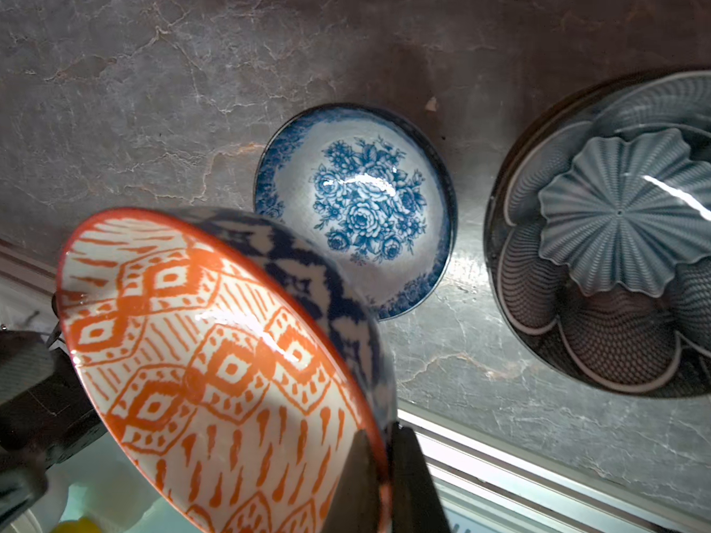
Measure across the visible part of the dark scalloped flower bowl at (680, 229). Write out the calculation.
Real size ≈ 11.1 cm
Opposite edges: (678, 71), (697, 395)
Size in the image = √((697 - 678)² + (395 - 71)²) = 325 px
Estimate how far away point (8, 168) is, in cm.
39.3
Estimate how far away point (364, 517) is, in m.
0.07
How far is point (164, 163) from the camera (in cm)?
32.2
